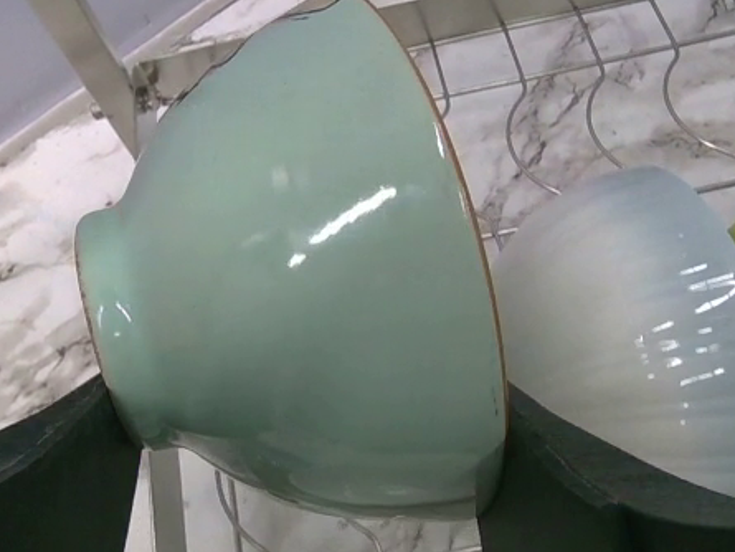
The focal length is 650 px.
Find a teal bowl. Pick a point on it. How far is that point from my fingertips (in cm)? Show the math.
Where the fingertips would meet: pixel (306, 377), depth ≈ 14.9 cm
Teal bowl: pixel (284, 271), depth ≈ 10.0 cm
Forward = object depth − fingertip depth = 10.0 − 14.9 = -4.9 cm
Right of the fingertips ≈ -0.1 cm
Down from the fingertips ≈ -2.2 cm
Straight-line distance = √(forward² + right² + down²) = √((-4.9)² + (-0.1)² + (-2.2)²) = 5.4 cm
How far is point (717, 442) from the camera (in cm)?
14.3
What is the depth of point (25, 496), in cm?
8.7
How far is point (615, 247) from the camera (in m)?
0.17
